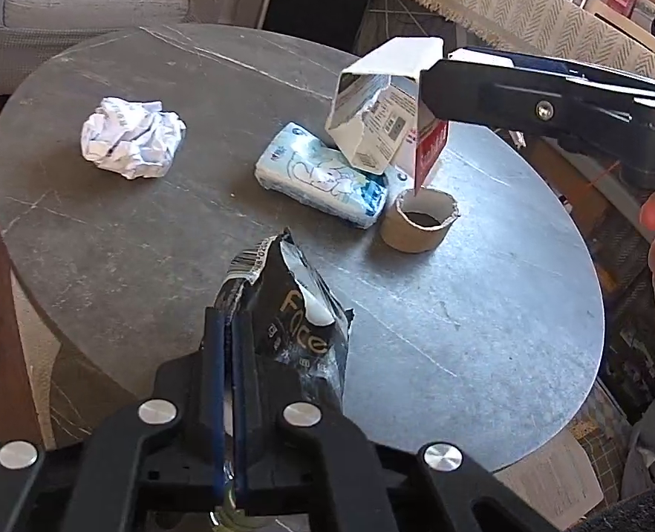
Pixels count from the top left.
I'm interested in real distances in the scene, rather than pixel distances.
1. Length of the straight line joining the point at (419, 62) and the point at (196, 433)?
About 13.3 cm apart.
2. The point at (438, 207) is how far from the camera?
Somewhere near 28.9 cm.
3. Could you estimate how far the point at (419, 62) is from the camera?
That's 14.5 cm.
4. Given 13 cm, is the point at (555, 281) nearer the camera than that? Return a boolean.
False
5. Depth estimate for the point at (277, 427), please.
Maybe 8.1 cm.
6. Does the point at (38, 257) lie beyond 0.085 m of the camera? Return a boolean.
True
